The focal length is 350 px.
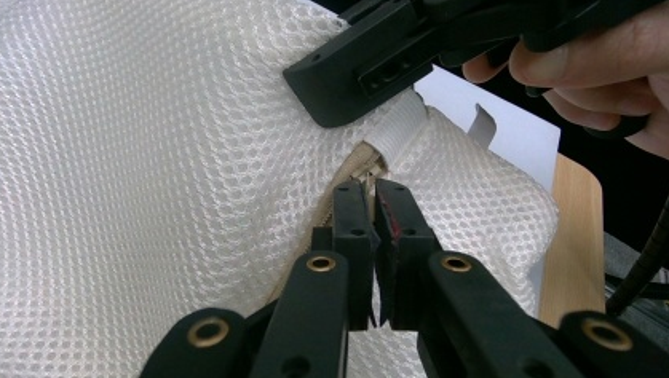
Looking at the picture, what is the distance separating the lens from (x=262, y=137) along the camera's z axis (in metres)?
0.133

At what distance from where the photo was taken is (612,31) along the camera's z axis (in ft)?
0.344

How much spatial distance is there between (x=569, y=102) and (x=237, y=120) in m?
0.140

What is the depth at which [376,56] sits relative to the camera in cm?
10.7

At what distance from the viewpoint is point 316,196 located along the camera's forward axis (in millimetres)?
137

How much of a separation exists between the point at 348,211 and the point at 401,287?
0.076 ft

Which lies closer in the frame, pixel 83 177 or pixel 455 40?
pixel 455 40

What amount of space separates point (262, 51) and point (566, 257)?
26.3 cm

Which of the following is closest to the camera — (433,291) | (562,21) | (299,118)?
(433,291)

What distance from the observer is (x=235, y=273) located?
135 mm

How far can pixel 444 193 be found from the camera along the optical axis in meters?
0.147

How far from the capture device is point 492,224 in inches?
5.75

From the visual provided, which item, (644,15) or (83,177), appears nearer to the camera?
(644,15)

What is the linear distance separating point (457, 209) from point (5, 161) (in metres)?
0.208

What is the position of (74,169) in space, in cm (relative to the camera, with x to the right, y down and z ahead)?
(-12.4, -0.9, 16.3)

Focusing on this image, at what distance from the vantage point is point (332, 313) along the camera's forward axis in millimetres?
58

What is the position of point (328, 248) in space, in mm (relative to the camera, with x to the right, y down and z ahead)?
(-2, 14, 85)

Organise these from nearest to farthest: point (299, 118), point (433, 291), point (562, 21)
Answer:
point (433, 291)
point (562, 21)
point (299, 118)

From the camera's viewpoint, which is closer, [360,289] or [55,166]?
[360,289]

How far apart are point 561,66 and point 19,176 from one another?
0.760 feet

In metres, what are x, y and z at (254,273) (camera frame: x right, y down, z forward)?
(-0.031, 0.033, 0.133)

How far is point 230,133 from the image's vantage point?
134 mm

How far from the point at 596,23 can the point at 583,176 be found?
28.3 cm
